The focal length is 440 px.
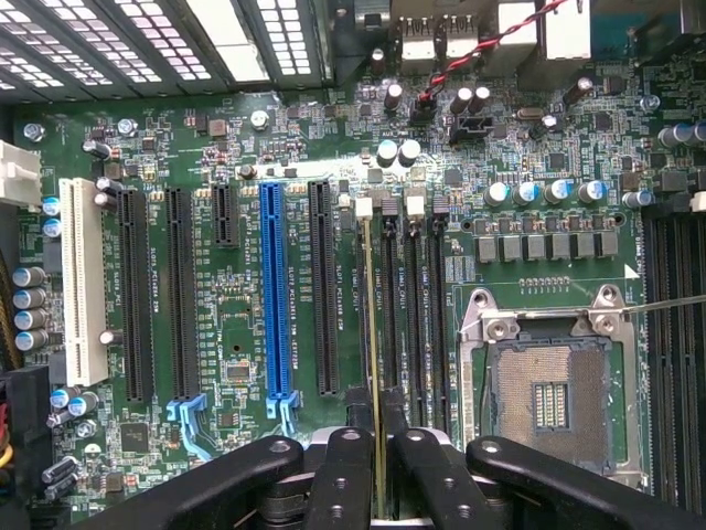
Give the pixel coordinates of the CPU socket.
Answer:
(546,398)

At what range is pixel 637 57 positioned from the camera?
0.619ft

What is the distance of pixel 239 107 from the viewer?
0.19 m

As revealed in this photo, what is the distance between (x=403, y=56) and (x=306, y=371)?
13.8 centimetres

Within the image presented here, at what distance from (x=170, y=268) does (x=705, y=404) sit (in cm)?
23.9

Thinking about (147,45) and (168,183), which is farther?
(168,183)

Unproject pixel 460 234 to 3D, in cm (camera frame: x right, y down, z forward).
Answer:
(4.7, -1.6, 18.9)

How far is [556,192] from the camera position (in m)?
0.18

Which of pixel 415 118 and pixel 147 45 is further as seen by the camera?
pixel 415 118

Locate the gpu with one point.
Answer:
(374, 331)

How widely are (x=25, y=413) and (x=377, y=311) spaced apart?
15.0cm

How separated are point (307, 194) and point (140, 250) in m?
0.08

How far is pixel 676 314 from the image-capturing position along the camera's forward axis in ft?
0.61

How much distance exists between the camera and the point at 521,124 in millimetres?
190

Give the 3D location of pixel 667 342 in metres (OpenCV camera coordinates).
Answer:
(0.137, 0.031, 0.186)

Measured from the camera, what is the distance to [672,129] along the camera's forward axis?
0.608ft

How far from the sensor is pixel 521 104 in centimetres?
19.0

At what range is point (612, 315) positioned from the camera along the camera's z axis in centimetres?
18.4
